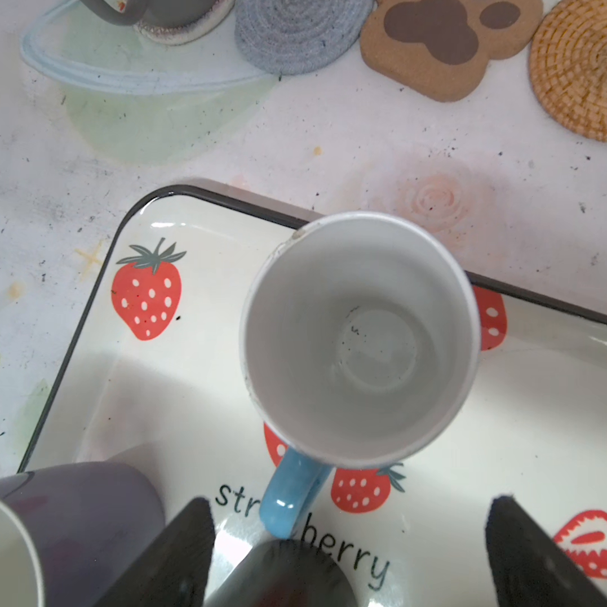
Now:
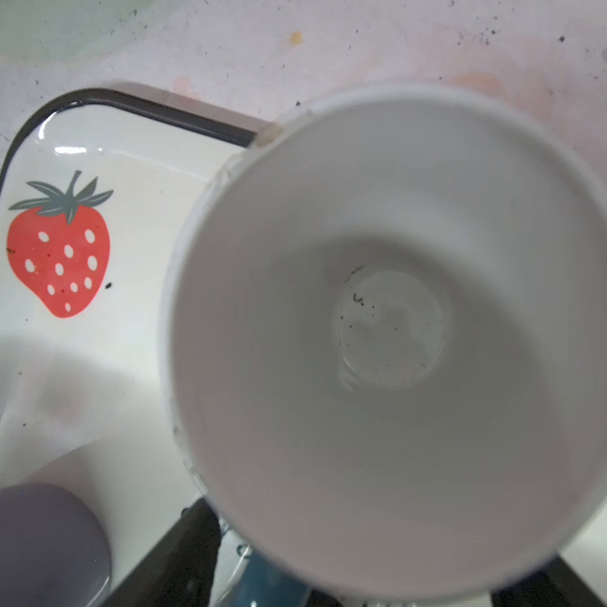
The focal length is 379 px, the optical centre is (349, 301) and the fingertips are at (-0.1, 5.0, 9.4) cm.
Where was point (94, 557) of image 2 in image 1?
[153, 516]
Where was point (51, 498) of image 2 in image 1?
[125, 473]
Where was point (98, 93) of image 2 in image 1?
[183, 187]
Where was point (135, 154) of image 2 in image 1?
[205, 227]
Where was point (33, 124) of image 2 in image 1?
[138, 207]
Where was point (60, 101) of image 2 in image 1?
[158, 192]
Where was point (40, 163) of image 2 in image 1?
[139, 233]
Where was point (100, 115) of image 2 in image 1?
[184, 202]
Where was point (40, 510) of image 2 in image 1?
[118, 481]
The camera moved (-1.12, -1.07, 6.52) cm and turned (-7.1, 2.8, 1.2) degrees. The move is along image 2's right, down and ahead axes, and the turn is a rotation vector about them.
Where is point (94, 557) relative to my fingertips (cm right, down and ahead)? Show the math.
In image 1: (153, 516)
Lens distortion: small
Without the rotation = (153, 516) rotated by (7.1, -2.8, -1.2) degrees = (146, 466)
Parallax in y = 466 - 557 = -91 px
Pixels from centre = 466 - 301 = 165 px
Depth = (focal length * move down - pixels from centre * move ahead) / parallax = (379 * (-1.07) - 165 * 6.52) / (-91) = (-405.53 - 1075.8) / (-91) = -1481.33 / (-91) = 16.3 cm
Right of the camera ~ -10.9 cm
Down from the camera ~ 10.2 cm
From the fingertips = (right, down, depth) - fingertips = (-10.9, 10.2, 16.3) - (-0.1, 5.0, 9.4) = (-10.8, 5.2, 6.9) cm
Between the fingers? no
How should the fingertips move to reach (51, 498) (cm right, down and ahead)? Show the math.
In image 1: (125, 473)
Lens distortion: small
Without the rotation = (125, 473) rotated by (7.1, -2.8, -1.2) degrees = (114, 428)
Parallax in y = 428 - 498 = -70 px
Pixels from centre = 428 - 301 = 127 px
Depth = (focal length * move down - pixels from centre * move ahead) / parallax = (379 * (-1.07) - 127 * 6.52) / (-70) = (-405.53 - 828.04) / (-70) = -1233.57 / (-70) = 17.6 cm
Right of the camera ~ -13.9 cm
Down from the camera ~ 8.5 cm
From the fingertips = (right, down, depth) - fingertips = (-13.9, 8.5, 17.6) - (-0.1, 5.0, 9.4) = (-13.8, 3.5, 8.2) cm
Between the fingers? no
